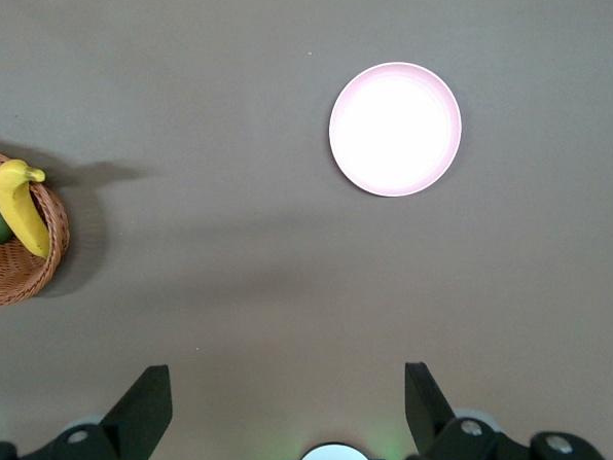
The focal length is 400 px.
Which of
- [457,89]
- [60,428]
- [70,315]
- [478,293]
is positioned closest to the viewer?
[457,89]

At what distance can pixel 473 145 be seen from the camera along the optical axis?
60.6 cm

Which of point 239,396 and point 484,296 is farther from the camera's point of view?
point 239,396

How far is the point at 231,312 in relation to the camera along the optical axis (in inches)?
26.98

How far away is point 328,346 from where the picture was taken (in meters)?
0.686

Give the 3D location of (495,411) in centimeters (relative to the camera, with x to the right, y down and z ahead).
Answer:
(33.2, 31.9, 69.2)

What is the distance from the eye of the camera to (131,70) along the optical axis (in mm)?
615

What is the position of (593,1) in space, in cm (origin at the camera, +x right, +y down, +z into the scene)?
(41.5, -32.9, 55.7)

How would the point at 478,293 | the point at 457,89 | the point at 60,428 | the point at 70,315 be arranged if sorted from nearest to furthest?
the point at 457,89
the point at 478,293
the point at 70,315
the point at 60,428

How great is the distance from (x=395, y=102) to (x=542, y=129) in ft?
0.755

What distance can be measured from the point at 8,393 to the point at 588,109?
1.102 meters

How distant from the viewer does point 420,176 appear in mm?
609

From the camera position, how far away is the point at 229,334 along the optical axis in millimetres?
694

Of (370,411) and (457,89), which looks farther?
(370,411)

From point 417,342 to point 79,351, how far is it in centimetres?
59.7

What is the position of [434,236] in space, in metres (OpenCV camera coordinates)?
(0.207, 0.010, 0.638)

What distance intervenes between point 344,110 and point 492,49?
9.32 inches

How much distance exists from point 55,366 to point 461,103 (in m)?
0.830

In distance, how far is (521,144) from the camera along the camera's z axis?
1.974 ft

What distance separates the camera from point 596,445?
2.276ft

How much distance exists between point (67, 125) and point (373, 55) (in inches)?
19.53

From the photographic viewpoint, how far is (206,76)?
0.610 metres
